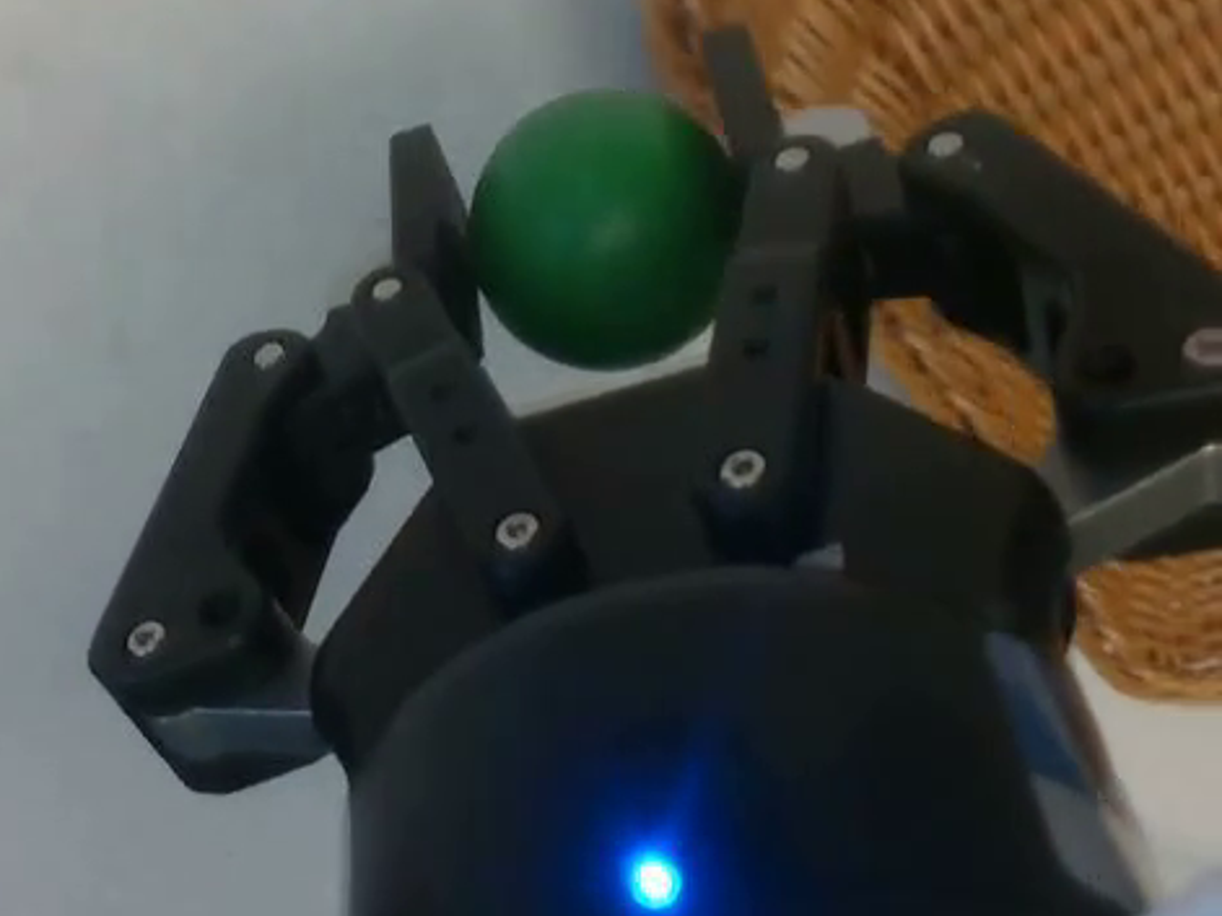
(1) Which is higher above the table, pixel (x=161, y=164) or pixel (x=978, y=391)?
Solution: pixel (x=978, y=391)
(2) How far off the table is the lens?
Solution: approximately 33.5 cm
